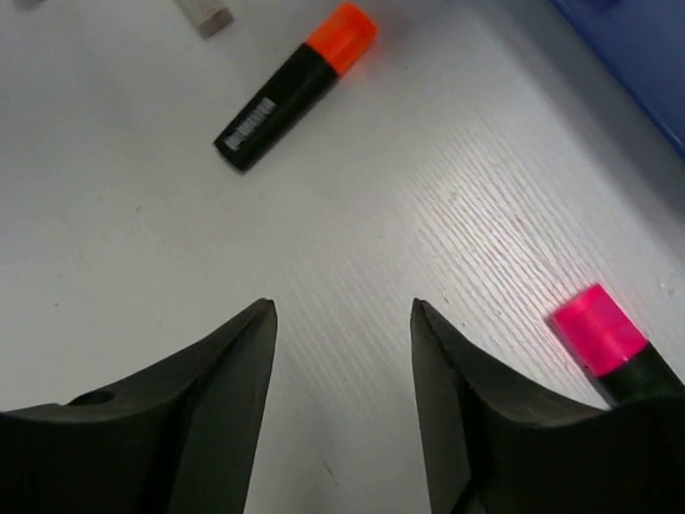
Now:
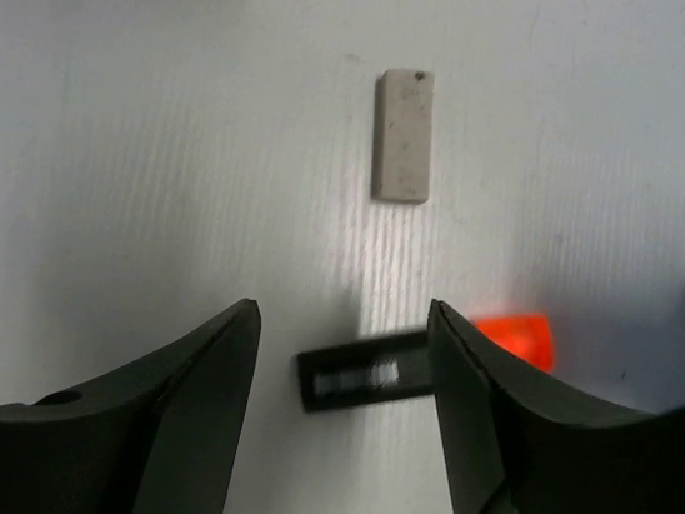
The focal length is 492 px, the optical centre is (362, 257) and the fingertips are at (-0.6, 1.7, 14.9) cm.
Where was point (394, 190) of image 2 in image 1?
[201, 18]
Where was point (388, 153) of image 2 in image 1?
[184, 3]
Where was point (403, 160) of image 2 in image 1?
[196, 0]
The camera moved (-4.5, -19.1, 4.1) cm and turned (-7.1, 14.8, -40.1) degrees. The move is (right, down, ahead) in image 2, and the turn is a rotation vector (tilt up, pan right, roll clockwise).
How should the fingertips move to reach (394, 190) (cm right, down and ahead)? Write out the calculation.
Same point in image 1: (201, 18)
Lens distortion: small
Corrected for the turn = (201, 18) rotated by (7.1, -14.8, 40.1) degrees = (295, -185)
Disparity in y = -185 − 190 = -375 px
Pixels from centre = -185 − 257 = -442 px
Depth = (focal length × move down − pixels from centre × move ahead) ÷ disparity = (492 × (-19.1) − (-442) × 4.1) ÷ (-375) = (-9397.2 − (-1812.2)) ÷ (-375) = -7585 ÷ (-375) = 20.2 cm
Right of the camera = (x − centre x) × depth ÷ focal length = (394 − 362) × 20.2 ÷ 492 = 1.3 cm
Down from the camera = (y − centre y) × depth ÷ focal length = (190 − 257) × 20.2 ÷ 492 = -2.8 cm
Offset = (right, down, depth) − fingertips = (1.3, -2.8, 20.2) − (-0.6, 1.7, 14.9) = (1.9, -4.5, 5.3) cm
Between the fingers? no
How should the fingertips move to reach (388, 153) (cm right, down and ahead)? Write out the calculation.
Same point in image 1: (184, 3)
Lens distortion: small
Corrected for the turn = (184, 3) rotated by (7.1, -14.8, 40.1) degrees = (291, -216)
Disparity in y = -216 − 153 = -369 px
Pixels from centre = -216 − 257 = -473 px
Depth = (focal length × move down − pixels from centre × move ahead) ÷ disparity = (492 × (-19.1) − (-473) × 4.1) ÷ (-369) = (-9397.2 − (-1939.3)) ÷ (-369) = -7457.9 ÷ (-369) = 20.2 cm
Right of the camera = (x − centre x) × depth ÷ focal length = (388 − 362) × 20.2 ÷ 492 = 1.1 cm
Down from the camera = (y − centre y) × depth ÷ focal length = (153 − 257) × 20.2 ÷ 492 = -4.3 cm
Offset = (right, down, depth) − fingertips = (1.1, -4.3, 20.2) − (-0.6, 1.7, 14.9) = (1.7, -6.0, 5.3) cm
Between the fingers? no
